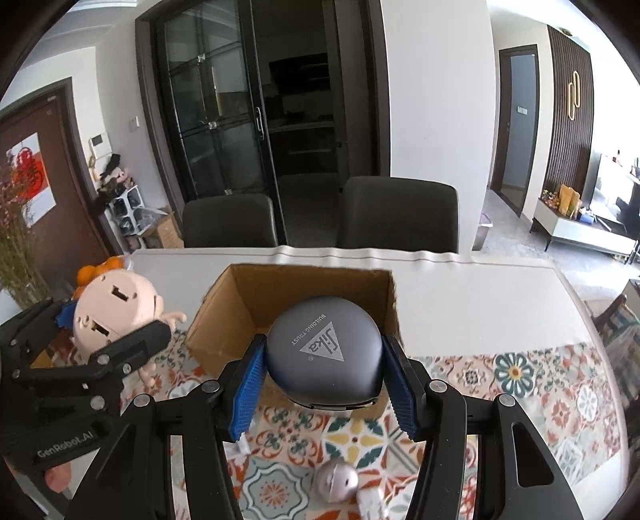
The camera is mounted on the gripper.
the surface at (198,125)–the surface at (336,373) distance - 180 cm.
depth of the surface at (292,258) - 61 cm.
Distance (the surface at (295,359), the surface at (422,164)) - 138 cm.
the surface at (487,176) depth estimate - 113 cm.
3D distance between the surface at (487,176) and the surface at (235,391) - 157 cm.
lens-to-surface at (295,359) distance - 10 cm.
the surface at (422,164) camera range - 118 cm.
